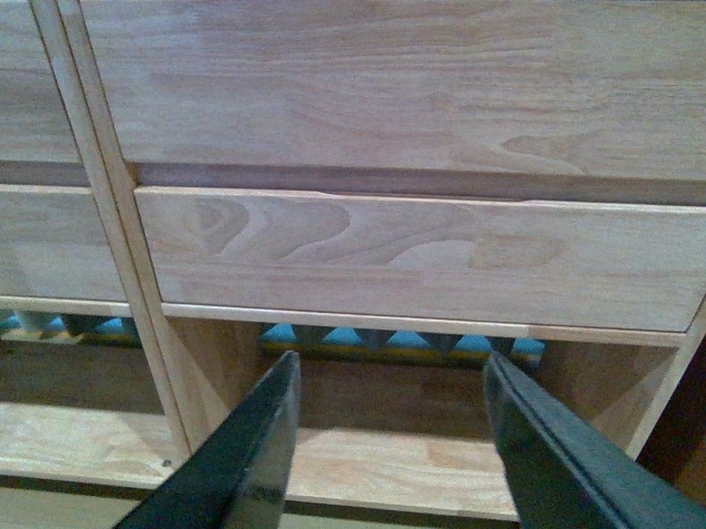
Prompt: How far is the lowest shelf board at (375,463) from me, looking through this camera? (Unit: cm) Reply in plain English.
Response: Approximately 70.1cm.

Prompt: I'm trying to figure out if the surface at (269,283) or the surface at (327,18) is closer to the camera. Which? Reply in plain English.
Response: The surface at (327,18), it seems.

Prompt: Distance of the surface at (105,222) relative to the surface at (372,86)? (Unit: cm) Reply in plain English.
Response: Best guess: 29.7cm.

Prompt: Between the lowest shelf board at (375,463) and the surface at (685,158), how far is it? (Unit: cm) Reply in plain English.
Response: I'd say 58.0cm.

Prompt: Is it the surface at (70,81) or the surface at (222,261) that's farther from the camera? Reply in plain English.
Response: Farther: the surface at (222,261)

Prompt: Which is the more distant of the surface at (105,222) and the surface at (685,158)? Reply in plain English.
Response: The surface at (105,222) is farther.

Prompt: What distance is the surface at (372,86) from the camera at? (Unit: cm) Reply in plain English.
Response: I'd say 34.5cm.

Prompt: Please determine how far apart the surface at (222,261) and the surface at (327,18) are. (Unit: cm) Reply in plain English.
Response: approx 25.0cm

